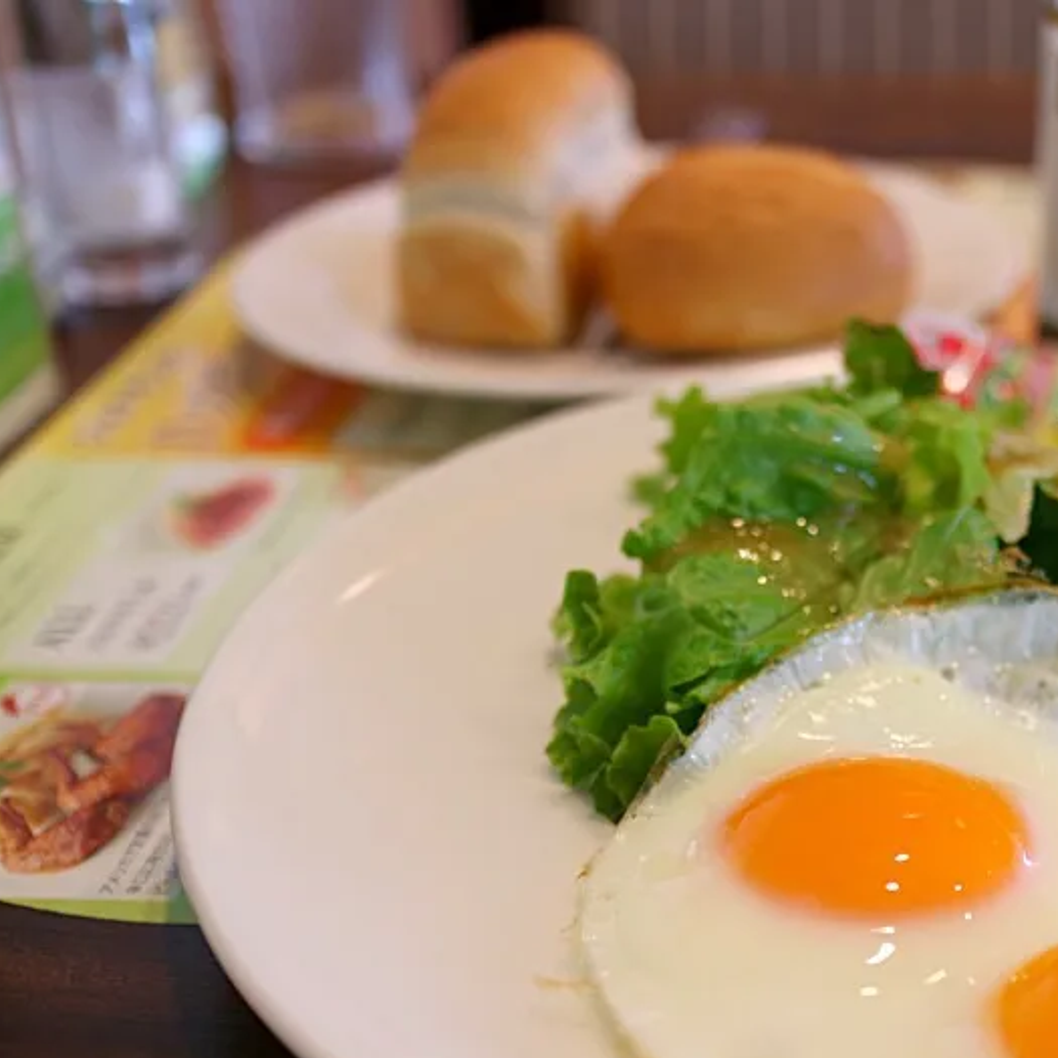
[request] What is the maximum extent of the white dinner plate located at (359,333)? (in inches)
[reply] 6.6 in
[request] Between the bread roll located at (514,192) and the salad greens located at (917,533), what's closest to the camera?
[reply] the salad greens
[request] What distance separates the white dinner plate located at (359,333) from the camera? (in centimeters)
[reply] 47.9 cm
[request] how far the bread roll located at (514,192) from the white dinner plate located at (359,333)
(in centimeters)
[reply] 4.3 cm
